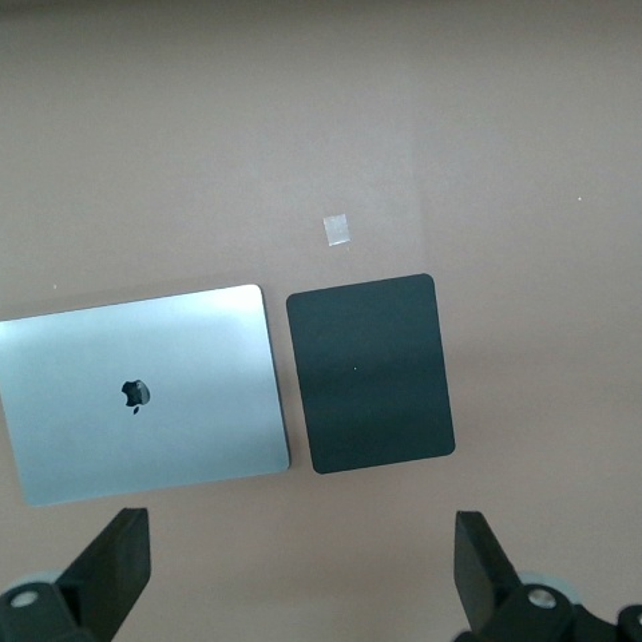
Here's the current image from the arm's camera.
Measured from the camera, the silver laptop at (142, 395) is 570 mm away.
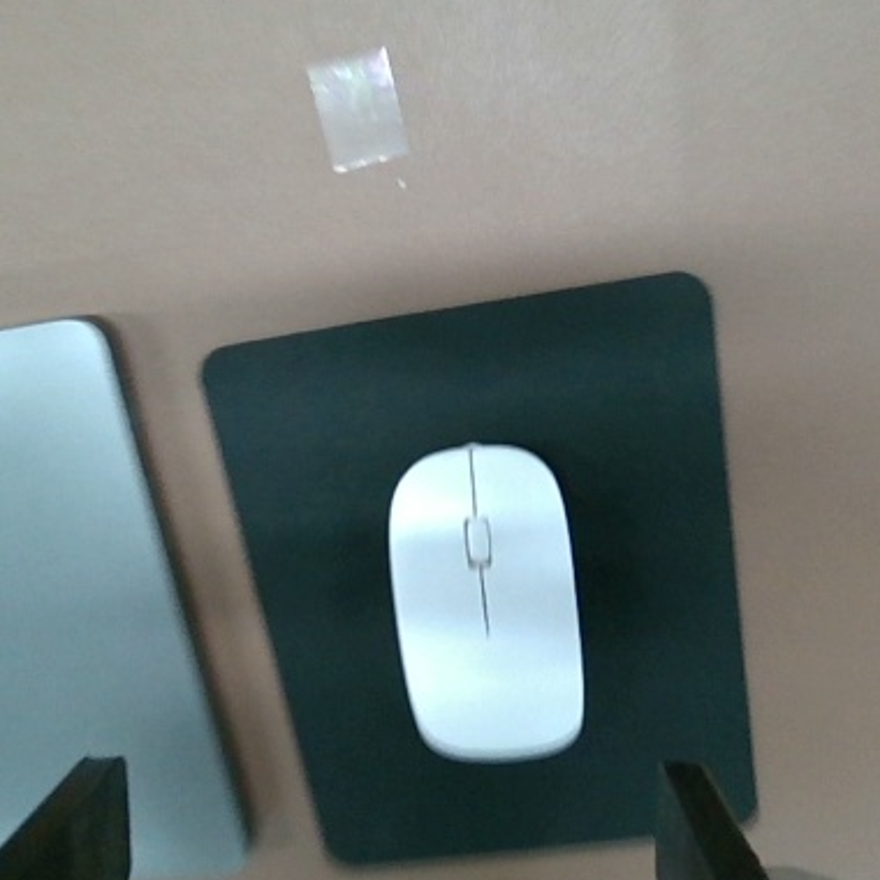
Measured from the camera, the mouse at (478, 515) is 285 mm away.
